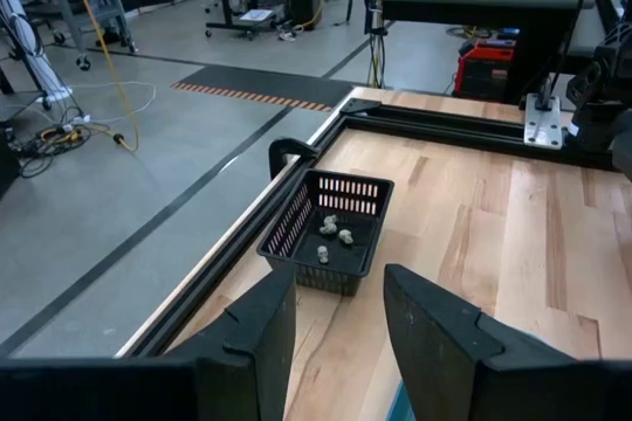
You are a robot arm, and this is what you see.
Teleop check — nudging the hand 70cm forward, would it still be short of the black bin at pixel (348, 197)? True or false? false
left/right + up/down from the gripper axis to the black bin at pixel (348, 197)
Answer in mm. 40mm right, 86mm down
